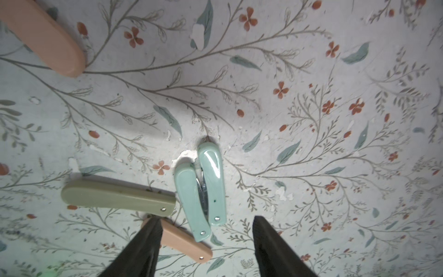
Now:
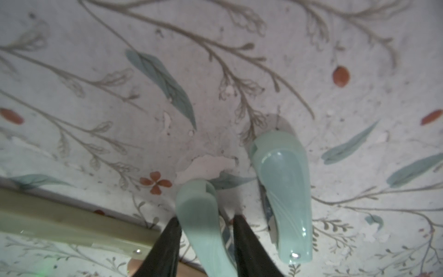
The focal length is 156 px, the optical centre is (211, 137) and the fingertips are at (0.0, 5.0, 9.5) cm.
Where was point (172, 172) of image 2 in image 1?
[170, 160]
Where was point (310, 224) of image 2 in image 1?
[245, 190]
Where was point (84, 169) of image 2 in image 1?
[123, 161]
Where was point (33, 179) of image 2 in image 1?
[92, 169]
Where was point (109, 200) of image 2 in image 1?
[133, 180]
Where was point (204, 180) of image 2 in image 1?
[187, 164]
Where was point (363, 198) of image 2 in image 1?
[269, 171]
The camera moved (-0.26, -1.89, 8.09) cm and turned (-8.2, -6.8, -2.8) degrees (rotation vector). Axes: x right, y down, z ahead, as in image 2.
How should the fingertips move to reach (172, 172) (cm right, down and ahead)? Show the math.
Same point in image 1: (170, 160)
Lens distortion: small
With the camera's turn undone = (170, 160) rotated by (8.2, 6.8, 2.8) degrees = (189, 136)
Shift in y = 136 − 172 = -36 px
Pixels from centre = 136 − 137 = -1 px
Depth = (focal length × move down − pixels from centre × move ahead) / shift = (156 × (-1.89) − (-1) × 8.09) / (-36) = (-294.84 − (-8.09)) / (-36) = -286.75 / (-36) = 8.0 cm
Right of the camera = (x − centre x) × depth / focal length = (172 − 211) × 8.0 / 156 = -2.0 cm
Down from the camera = (y − centre y) × depth / focal length = (172 − 137) × 8.0 / 156 = 1.8 cm
Offset = (right, down, depth) − fingertips = (-2.0, 1.8, 8.0) − (0.0, 5.0, 9.5) = (-2.0, -3.2, -1.5) cm
If I closed now, would that point be between the fingertips? no
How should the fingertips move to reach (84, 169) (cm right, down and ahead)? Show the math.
Same point in image 1: (123, 161)
Lens distortion: small
With the camera's turn undone = (123, 161) rotated by (8.2, 6.8, 2.8) degrees = (146, 134)
Shift in x = 146 − 84 = 62 px
Pixels from centre = 146 − 211 = -65 px
Depth = (focal length × move right − pixels from centre × move ahead) / shift = (156 × (-0.26) − (-65) × 8.09) / 62 = (-40.56 − (-525.85)) / 62 = 485.29 / 62 = 7.8 cm
Right of the camera = (x − centre x) × depth / focal length = (84 − 211) × 7.8 / 156 = -6.4 cm
Down from the camera = (y − centre y) × depth / focal length = (169 − 137) × 7.8 / 156 = 1.6 cm
Offset = (right, down, depth) − fingertips = (-6.4, 1.6, 7.8) − (0.0, 5.0, 9.5) = (-6.4, -3.4, -1.7) cm
If I closed now, would that point be between the fingertips? no
